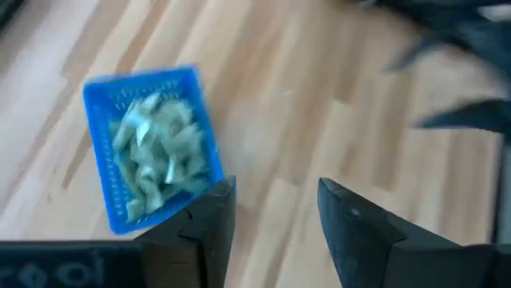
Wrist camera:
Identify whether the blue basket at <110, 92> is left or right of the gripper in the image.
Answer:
Left.
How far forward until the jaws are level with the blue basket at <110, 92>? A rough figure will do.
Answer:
16 centimetres.
